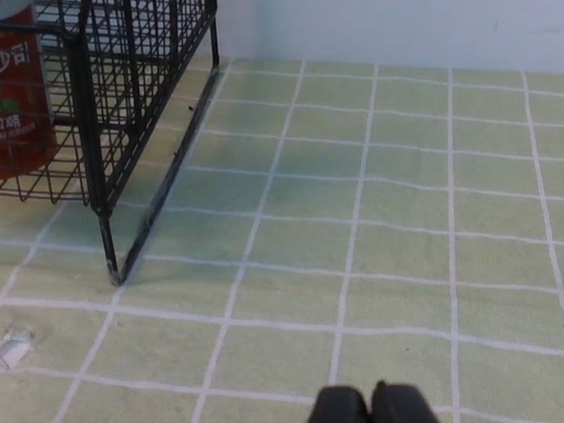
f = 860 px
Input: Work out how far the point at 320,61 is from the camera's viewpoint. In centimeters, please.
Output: ~60 centimeters
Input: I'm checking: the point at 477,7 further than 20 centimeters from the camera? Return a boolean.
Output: true
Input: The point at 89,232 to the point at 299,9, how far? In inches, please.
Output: ~9 inches
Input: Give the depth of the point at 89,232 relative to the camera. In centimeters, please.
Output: ~43 centimeters
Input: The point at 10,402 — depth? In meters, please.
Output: ~0.34 meters
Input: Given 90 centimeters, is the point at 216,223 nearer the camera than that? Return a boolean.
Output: true
